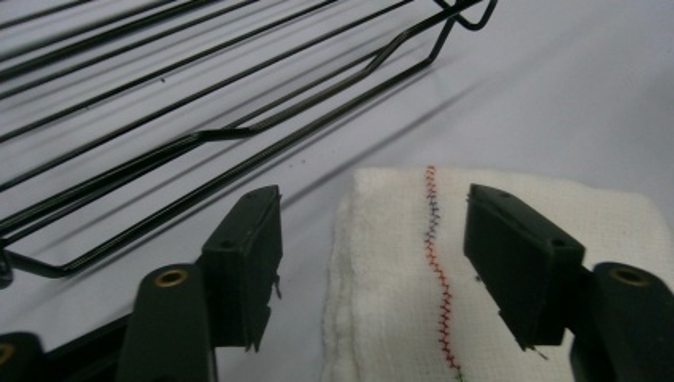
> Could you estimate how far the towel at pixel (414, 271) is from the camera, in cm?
The camera is 12.3 centimeters from the towel at pixel (414, 271).
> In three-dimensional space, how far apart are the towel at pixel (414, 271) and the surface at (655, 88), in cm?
That's roughly 20.5 centimeters.
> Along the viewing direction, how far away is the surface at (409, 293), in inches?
Close to 4.7 inches.
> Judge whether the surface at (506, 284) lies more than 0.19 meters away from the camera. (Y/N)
N
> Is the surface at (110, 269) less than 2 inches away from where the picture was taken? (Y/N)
N
